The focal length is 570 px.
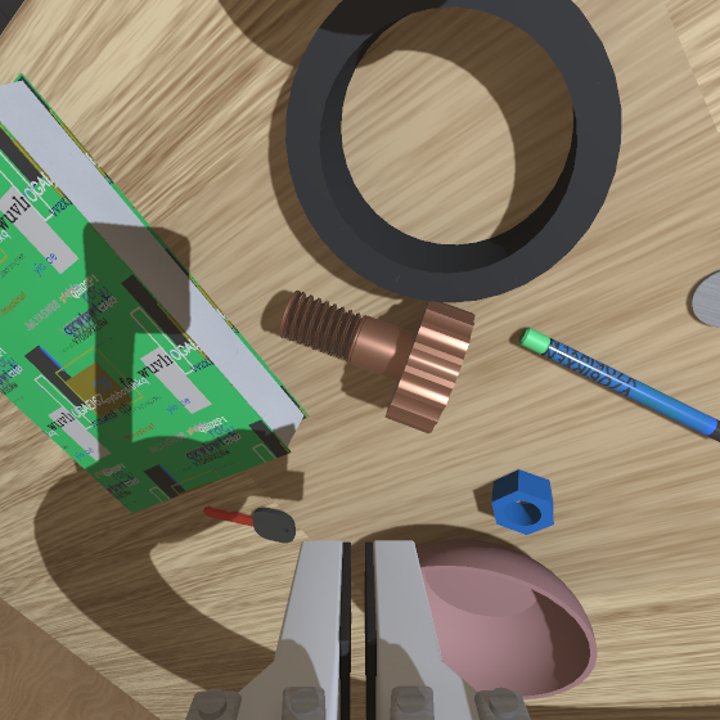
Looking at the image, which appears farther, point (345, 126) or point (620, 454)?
point (620, 454)

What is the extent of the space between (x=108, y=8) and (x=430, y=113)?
0.381ft

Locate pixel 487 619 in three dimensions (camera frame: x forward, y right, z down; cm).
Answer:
(32.5, 7.4, 14.9)

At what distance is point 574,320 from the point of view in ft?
0.699

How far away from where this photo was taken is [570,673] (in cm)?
28.8

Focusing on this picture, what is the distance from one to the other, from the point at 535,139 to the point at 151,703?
61.4 centimetres

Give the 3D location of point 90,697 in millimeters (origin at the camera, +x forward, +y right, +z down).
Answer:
(559, -266, 334)

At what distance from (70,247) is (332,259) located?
0.103 metres

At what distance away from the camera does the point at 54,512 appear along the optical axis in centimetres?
39.5

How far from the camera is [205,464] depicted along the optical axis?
27.7cm

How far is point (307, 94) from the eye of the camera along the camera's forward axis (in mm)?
168

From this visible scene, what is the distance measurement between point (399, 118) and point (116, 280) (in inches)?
4.95

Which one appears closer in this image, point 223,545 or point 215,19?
point 215,19

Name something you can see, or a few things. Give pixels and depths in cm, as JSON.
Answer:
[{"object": "book", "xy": [118, 328], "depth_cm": 24.0}, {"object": "bolt", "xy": [390, 351], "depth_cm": 20.4}, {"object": "pen", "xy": [620, 383], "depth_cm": 21.5}, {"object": "nut", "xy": [522, 512], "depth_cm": 26.9}, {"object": "bowl", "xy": [505, 619], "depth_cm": 32.1}, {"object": "key", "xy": [261, 522], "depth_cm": 33.2}]

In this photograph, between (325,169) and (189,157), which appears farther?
(189,157)

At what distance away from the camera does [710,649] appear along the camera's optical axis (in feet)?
0.983

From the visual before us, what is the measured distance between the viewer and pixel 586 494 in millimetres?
260

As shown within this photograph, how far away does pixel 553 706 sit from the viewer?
0.371m
